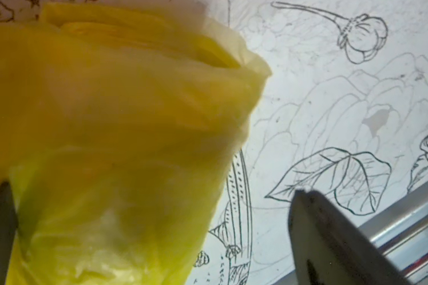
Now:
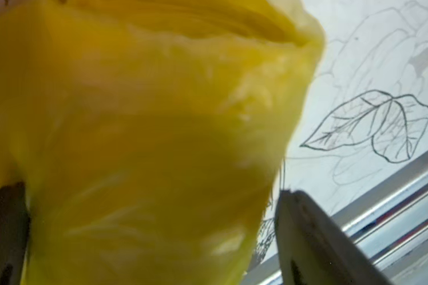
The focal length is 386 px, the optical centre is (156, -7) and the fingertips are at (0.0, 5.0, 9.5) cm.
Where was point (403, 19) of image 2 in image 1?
[352, 85]
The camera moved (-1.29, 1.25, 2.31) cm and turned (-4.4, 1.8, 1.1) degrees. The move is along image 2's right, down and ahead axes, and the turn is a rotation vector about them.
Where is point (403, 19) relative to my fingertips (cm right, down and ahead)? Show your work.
Match in image 1: (352, 85)
Lens distortion: small
Corrected for the turn = (352, 85) rotated by (4.4, -1.8, -1.1) degrees = (336, 50)
Disparity in x = 336 - 403 = -67 px
Pixels from centre = 336 - 156 = 180 px
Depth = (focal length * move right - pixels from centre * move ahead) / disparity = (386 * (-1.29) - 180 * 2.31) / (-67) = (-497.94 - 415.8) / (-67) = -913.74 / (-67) = 13.6 cm
Right of the camera = (x - centre x) * depth / focal length = (403 - 156) * 13.6 / 386 = 8.7 cm
Down from the camera = (y - centre y) * depth / focal length = (19 - (-7)) * 13.6 / 386 = 0.9 cm
From the fingertips = (right, down, depth) - fingertips = (8.7, 0.9, 13.6) - (0.0, 5.0, 9.5) = (8.7, -4.1, 4.1) cm
If I closed now, would that point be between the fingertips? no
